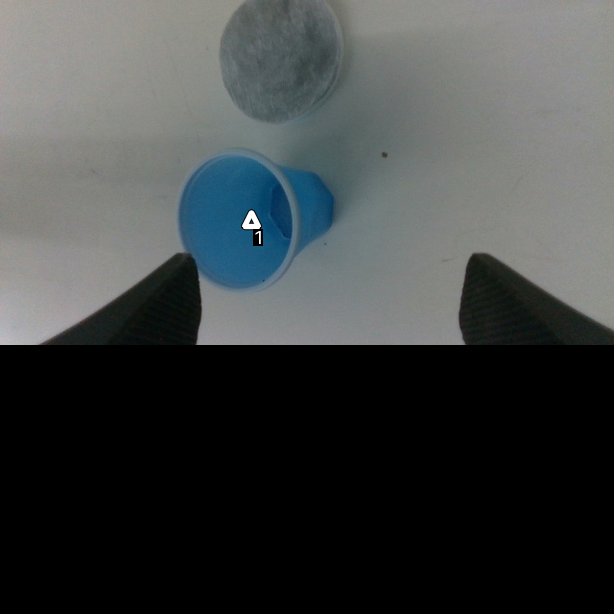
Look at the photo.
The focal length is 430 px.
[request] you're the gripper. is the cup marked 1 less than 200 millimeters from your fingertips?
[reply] yes
